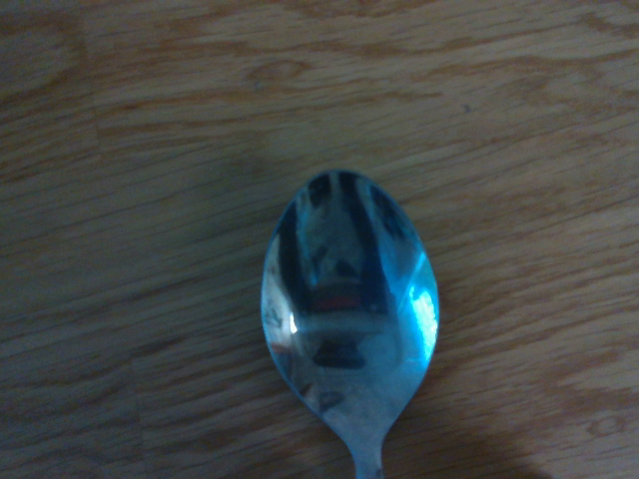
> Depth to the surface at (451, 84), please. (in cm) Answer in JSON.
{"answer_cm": 17.3}
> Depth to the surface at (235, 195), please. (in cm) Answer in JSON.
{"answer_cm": 16.6}
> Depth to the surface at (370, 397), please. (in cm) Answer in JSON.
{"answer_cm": 14.0}
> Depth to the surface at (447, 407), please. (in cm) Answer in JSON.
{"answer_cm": 15.3}
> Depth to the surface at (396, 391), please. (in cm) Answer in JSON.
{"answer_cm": 14.0}
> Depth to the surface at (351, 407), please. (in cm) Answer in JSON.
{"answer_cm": 14.0}
